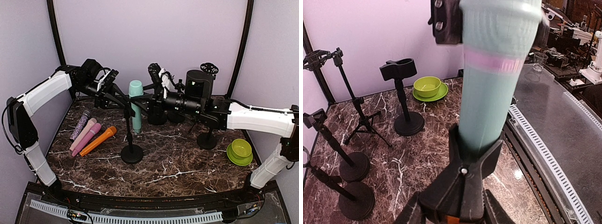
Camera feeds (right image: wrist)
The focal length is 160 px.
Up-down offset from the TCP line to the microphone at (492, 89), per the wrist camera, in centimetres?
up by 6.4 cm
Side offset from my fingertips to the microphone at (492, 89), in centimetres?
right by 2.2 cm
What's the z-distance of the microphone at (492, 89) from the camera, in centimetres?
8.6 cm
